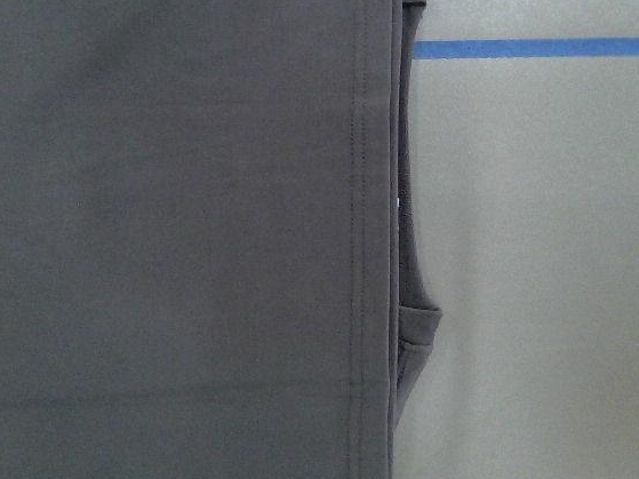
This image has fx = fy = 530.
The camera is separated from pixel (101, 265) by 29 cm.
The picture puts pixel (372, 410) at a depth of 28 cm.
The estimated depth of pixel (190, 225) from the camera is 29 cm.
Measured point to point, pixel (190, 225) and pixel (101, 265) are 5 cm apart.
From the lens, pixel (414, 270) is about 28 cm away.
The camera is separated from pixel (276, 370) by 28 cm.
